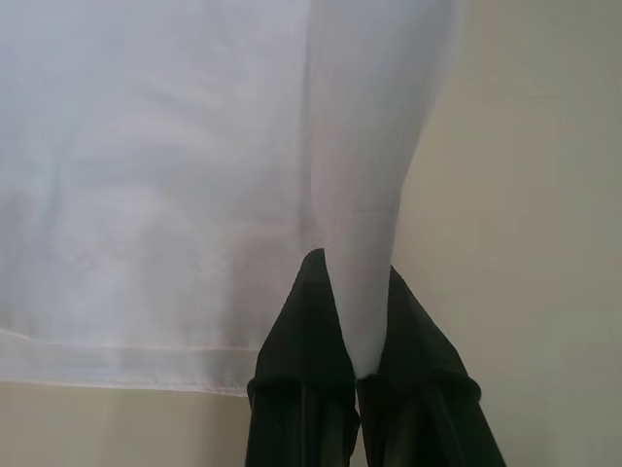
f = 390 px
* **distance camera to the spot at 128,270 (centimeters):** 12.6
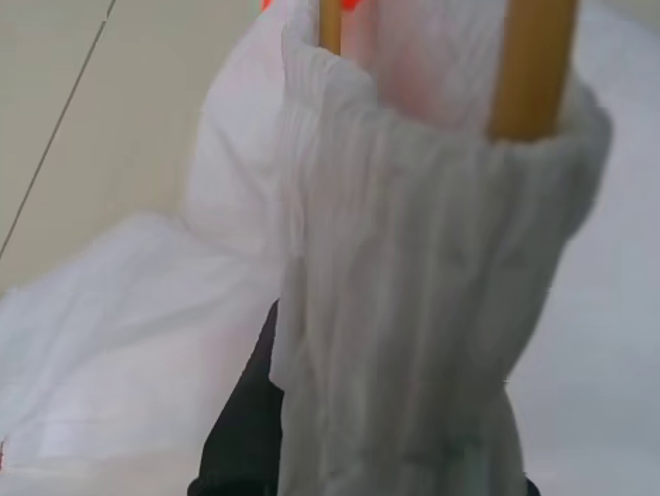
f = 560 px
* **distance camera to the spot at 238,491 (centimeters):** 5.9
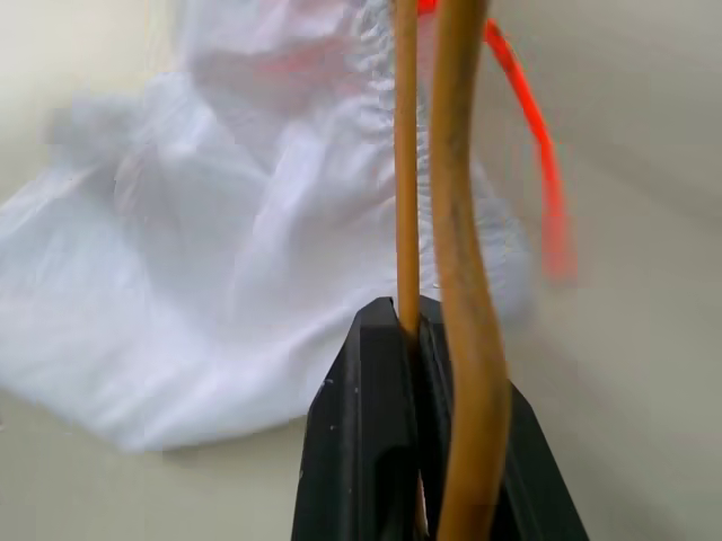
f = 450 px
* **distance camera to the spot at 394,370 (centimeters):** 6.6
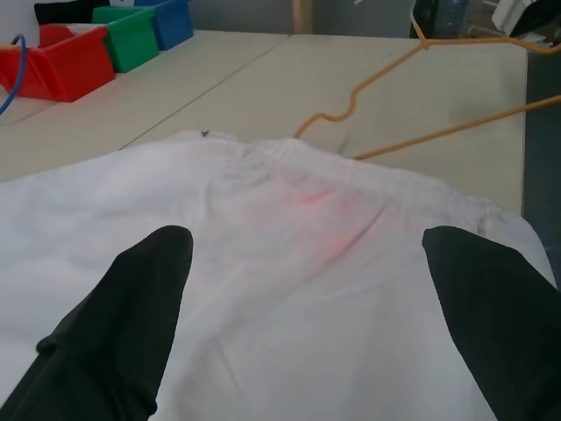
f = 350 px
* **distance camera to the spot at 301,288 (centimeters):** 20.1
